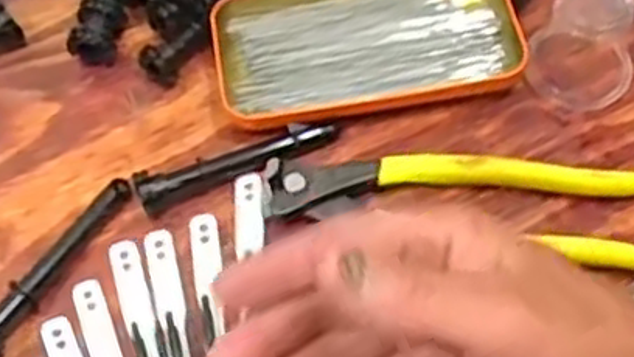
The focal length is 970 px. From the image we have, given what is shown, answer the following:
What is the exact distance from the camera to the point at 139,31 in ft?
1.607

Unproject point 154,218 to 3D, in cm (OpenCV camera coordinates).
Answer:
(-7.2, 1.7, 43.3)

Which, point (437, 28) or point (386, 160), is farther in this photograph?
point (437, 28)

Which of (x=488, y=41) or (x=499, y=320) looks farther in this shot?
(x=488, y=41)

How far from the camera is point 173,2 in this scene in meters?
0.474

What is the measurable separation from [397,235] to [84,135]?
19.1cm

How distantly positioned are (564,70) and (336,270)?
0.691ft

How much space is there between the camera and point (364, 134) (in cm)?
45.4

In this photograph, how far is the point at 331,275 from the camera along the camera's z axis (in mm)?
303

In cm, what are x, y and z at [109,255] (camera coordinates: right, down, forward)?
(-9.0, 3.3, 42.6)

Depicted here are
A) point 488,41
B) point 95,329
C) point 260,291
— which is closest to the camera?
point 260,291

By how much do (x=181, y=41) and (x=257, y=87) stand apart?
0.045 m

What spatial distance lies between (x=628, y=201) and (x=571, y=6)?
90 mm

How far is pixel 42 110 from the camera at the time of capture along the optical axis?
0.470 m

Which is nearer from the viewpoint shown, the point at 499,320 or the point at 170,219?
the point at 499,320

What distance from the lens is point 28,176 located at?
45.2 centimetres

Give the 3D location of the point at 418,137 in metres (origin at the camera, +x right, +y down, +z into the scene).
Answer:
(0.048, -0.019, 0.453)

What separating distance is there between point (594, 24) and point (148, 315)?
0.761 feet

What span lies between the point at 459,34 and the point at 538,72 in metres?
0.043

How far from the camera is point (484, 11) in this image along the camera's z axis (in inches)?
18.61

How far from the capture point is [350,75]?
46.9 centimetres

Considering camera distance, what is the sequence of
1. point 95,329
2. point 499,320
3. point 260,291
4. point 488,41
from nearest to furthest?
point 499,320 → point 260,291 → point 95,329 → point 488,41

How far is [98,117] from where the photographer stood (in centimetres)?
46.8
